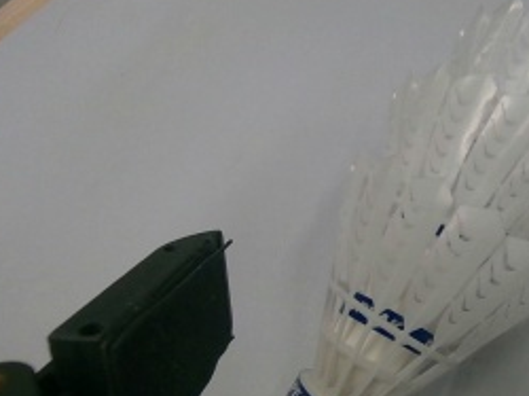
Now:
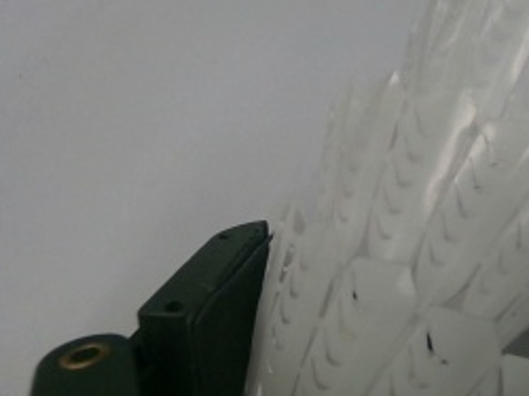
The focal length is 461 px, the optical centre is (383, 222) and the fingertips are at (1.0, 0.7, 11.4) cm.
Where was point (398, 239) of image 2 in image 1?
[443, 173]
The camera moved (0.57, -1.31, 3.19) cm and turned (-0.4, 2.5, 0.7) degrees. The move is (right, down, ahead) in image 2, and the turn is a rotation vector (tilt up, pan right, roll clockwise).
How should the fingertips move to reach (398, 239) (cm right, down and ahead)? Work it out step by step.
In image 1: (443, 173)
Lens distortion: small
Without the rotation = (443, 173) rotated by (0.4, -2.5, -0.7) degrees = (422, 169)
Parallax in y = 169 - 239 = -70 px
Pixels from centre = 169 - 222 = -53 px
Depth = (focal length × move down - pixels from centre × move ahead) / parallax = (461 × (-1.31) - (-53) × 3.19) / (-70) = (-603.91 - (-169.07)) / (-70) = -434.84 / (-70) = 6.2 cm
Right of the camera = (x - centre x) × depth / focal length = (398 - 383) × 6.2 / 461 = 0.2 cm
Down from the camera = (y - centre y) × depth / focal length = (239 - 222) × 6.2 / 461 = 0.2 cm
From the fingertips = (right, down, depth) - fingertips = (0.2, 0.2, 6.2) - (1.0, 0.7, 11.4) = (-0.8, -0.5, -5.2) cm
Between the fingers? no
